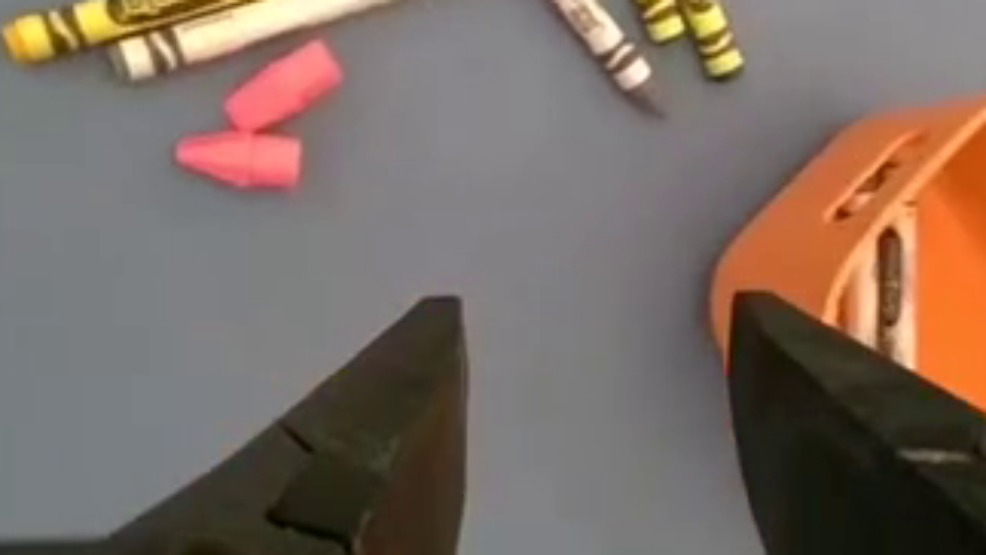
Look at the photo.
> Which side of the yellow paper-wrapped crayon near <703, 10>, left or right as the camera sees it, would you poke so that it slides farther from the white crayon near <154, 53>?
Left
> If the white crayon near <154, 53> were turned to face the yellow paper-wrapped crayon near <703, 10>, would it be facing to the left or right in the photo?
Right
